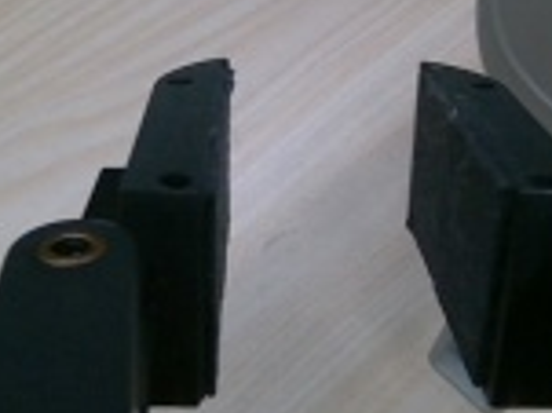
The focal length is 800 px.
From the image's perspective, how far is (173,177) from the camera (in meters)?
0.086

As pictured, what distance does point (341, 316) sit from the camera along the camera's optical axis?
0.234m

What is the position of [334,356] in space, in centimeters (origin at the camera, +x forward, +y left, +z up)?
(22.9, -1.6, -4.2)

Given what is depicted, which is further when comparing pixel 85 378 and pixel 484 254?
pixel 484 254

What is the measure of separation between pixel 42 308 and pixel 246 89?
0.213 meters

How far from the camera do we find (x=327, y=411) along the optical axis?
221mm

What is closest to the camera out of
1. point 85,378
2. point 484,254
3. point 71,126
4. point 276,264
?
point 85,378

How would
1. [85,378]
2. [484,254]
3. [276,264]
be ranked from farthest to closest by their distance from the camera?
[276,264] → [484,254] → [85,378]

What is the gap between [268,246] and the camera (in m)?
0.245

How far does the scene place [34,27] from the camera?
0.290 metres

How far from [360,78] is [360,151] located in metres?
0.032

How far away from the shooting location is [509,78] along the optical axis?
0.477ft

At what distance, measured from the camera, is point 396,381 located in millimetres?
225

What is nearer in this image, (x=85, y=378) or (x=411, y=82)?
(x=85, y=378)

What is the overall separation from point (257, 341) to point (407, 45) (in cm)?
12.6

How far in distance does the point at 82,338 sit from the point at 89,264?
0.036ft

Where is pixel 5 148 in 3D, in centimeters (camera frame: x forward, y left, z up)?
(26.3, 9.0, 2.0)

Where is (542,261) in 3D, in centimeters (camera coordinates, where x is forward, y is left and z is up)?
(8.3, -2.8, -0.6)

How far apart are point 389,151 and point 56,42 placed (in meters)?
0.127

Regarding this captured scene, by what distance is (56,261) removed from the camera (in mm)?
76

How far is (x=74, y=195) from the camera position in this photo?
254 mm

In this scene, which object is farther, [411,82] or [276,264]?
[411,82]

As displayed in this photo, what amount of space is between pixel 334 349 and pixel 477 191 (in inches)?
5.78
